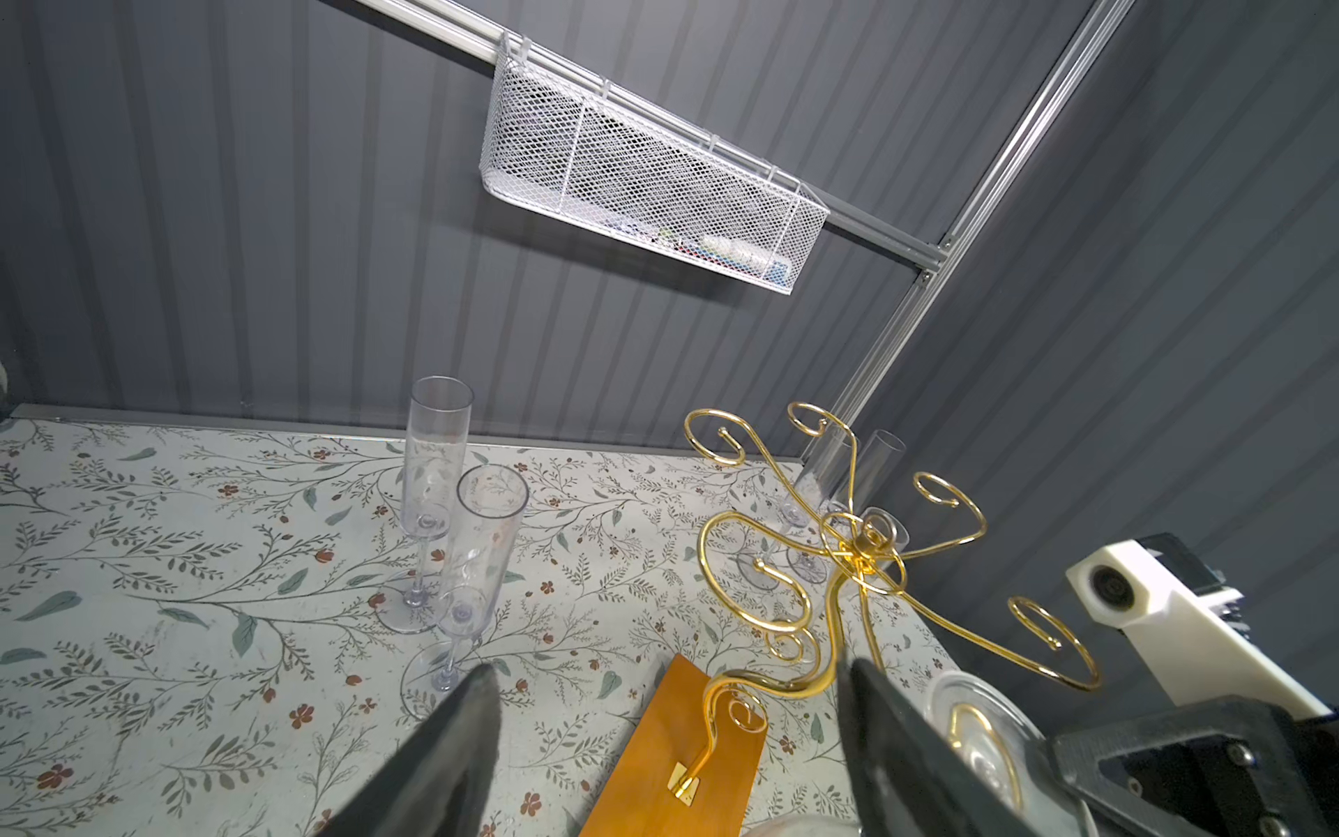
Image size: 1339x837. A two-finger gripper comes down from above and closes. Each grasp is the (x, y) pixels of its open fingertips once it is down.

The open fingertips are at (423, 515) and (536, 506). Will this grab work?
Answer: Yes

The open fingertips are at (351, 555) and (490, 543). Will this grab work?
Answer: No

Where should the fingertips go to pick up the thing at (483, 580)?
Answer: [[434, 513], [536, 531]]

